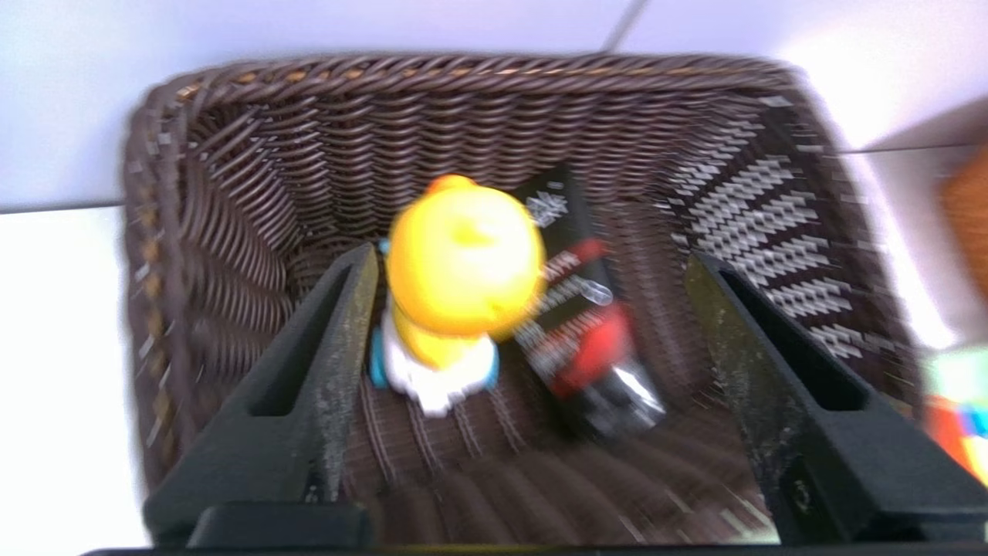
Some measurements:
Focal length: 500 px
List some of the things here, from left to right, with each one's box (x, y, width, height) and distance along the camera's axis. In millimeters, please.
brown wicker basket: [124, 56, 793, 488]; 195 mm
yellow rubber duck: [370, 175, 175, 241]; 144 mm
black and red box: [512, 163, 153, 275]; 227 mm
orange object: [925, 397, 53, 79]; 275 mm
orange object: [941, 146, 47, 151]; 381 mm

